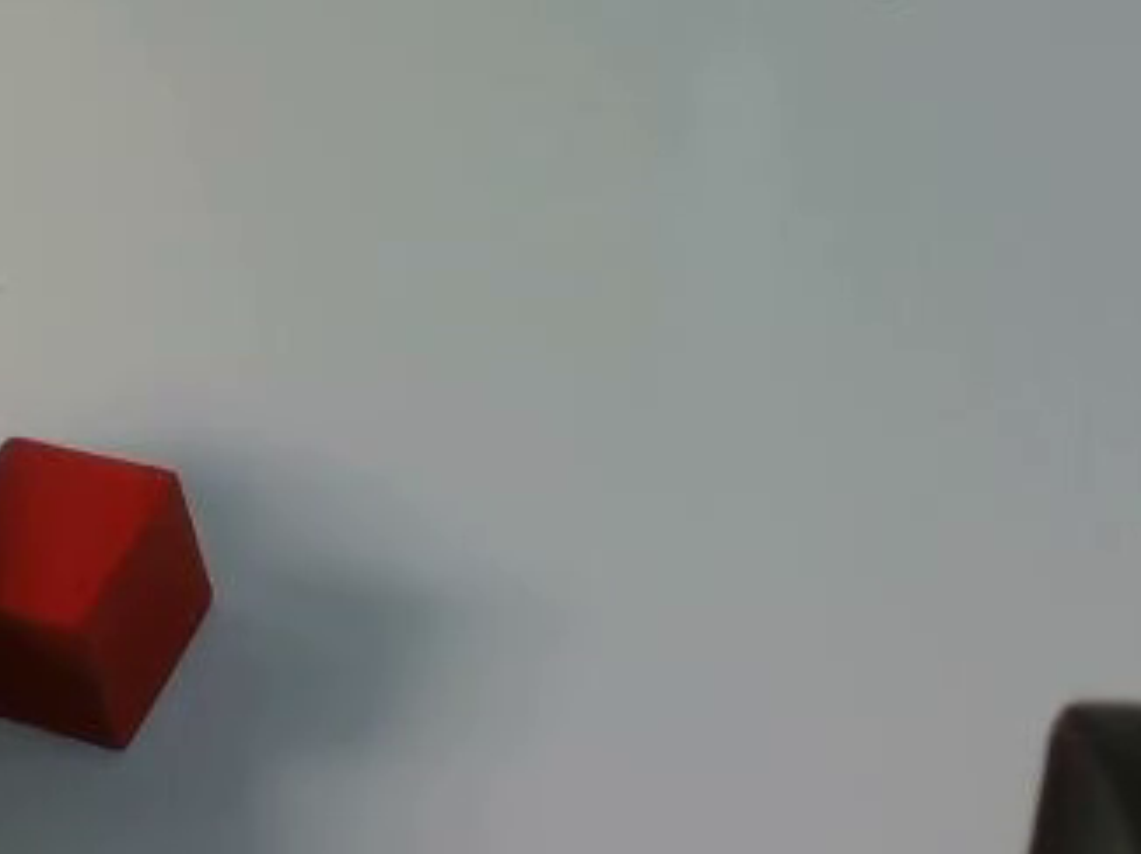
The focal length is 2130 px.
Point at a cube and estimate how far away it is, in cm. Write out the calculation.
Position in the image: (68, 586)
Edge pixels: (23, 721), (101, 456)
Size in pixels = √((101 − 23)² + (721 − 456)²) = 276 px
Actual size ≈ 6.6 cm
Depth = focal length × actual size ÷ size in pixels = 2130 × 6.6 ÷ 276 = 50.9 cm
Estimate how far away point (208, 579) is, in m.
0.55
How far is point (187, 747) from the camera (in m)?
0.51
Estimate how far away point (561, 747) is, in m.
0.49
